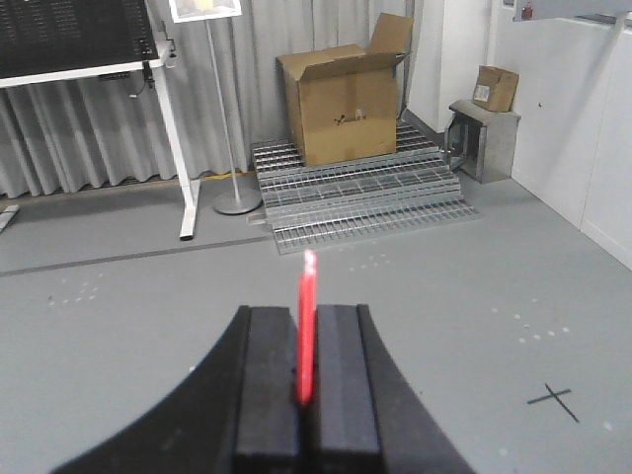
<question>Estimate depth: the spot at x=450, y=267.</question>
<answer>194.6 centimetres or so.</answer>
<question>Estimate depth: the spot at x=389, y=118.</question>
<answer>238.6 centimetres or so.</answer>
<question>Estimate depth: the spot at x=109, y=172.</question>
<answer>282.2 centimetres or so.</answer>
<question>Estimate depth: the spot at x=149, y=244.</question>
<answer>229.5 centimetres or so.</answer>
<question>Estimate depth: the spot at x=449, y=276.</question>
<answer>188.7 centimetres or so.</answer>
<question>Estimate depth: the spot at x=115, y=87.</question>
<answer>260.8 centimetres or so.</answer>
